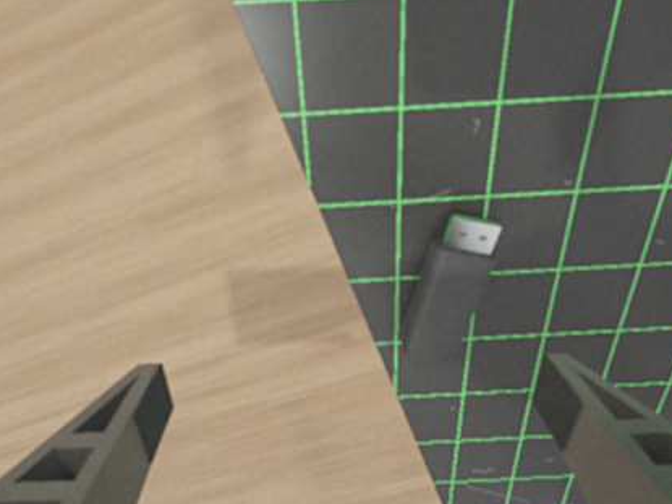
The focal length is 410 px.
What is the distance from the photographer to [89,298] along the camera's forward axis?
131mm

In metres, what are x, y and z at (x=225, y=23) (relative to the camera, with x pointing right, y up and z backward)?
(-0.026, 0.055, -0.098)

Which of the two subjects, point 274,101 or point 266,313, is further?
point 266,313

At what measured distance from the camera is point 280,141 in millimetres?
111

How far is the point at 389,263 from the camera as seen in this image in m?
0.128

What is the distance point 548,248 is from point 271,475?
14.0cm

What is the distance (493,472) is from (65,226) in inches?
7.36

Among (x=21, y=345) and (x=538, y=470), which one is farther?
(x=538, y=470)

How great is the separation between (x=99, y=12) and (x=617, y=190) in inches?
5.71

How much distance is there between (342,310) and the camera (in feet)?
0.443

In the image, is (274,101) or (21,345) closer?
(274,101)

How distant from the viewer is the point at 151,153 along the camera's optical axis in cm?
11.1

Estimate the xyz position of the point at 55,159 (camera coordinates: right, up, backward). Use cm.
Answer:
(-7.7, 2.5, -11.1)

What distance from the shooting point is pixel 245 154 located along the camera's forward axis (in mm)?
112

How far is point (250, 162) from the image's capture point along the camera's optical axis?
0.371ft

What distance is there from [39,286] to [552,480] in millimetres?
214

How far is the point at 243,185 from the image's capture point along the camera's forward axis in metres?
0.116

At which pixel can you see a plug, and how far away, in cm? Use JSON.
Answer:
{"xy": [449, 289], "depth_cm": 12.2}
